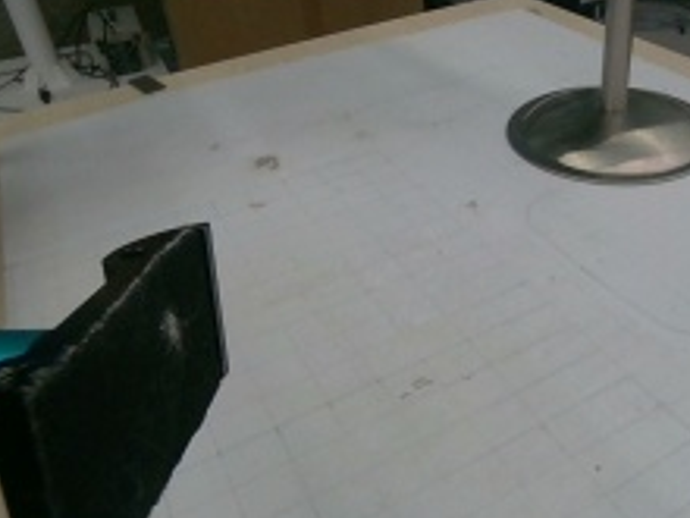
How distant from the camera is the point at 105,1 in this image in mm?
2697

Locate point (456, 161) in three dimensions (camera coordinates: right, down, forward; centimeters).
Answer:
(7.6, -6.6, 45.2)

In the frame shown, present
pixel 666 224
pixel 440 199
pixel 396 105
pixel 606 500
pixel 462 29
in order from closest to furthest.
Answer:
pixel 606 500 → pixel 666 224 → pixel 440 199 → pixel 396 105 → pixel 462 29

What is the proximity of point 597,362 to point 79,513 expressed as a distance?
0.871ft

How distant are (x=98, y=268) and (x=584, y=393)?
10.88 inches

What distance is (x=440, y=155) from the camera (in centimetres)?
46.3

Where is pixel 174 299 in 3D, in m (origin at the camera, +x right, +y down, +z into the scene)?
(-0.020, 0.005, 0.086)

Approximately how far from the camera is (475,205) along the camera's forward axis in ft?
1.338

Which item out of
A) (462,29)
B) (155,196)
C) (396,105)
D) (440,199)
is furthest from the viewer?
(462,29)

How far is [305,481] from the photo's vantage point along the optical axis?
27.1 cm

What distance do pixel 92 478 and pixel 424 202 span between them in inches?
14.15

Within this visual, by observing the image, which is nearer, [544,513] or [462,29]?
[544,513]

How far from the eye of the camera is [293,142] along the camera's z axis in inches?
19.82

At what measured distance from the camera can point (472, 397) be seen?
0.954 ft

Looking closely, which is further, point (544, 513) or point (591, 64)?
point (591, 64)

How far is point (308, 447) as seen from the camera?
0.933ft

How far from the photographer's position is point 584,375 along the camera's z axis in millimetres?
290

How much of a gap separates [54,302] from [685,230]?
1.134 ft

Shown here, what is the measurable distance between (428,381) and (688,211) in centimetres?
19.5

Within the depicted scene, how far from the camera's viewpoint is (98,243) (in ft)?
1.409

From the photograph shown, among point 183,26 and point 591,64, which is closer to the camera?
point 591,64

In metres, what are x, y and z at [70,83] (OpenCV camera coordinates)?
(-0.927, -0.608, 2.463)

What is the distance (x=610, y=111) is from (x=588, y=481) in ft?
0.970
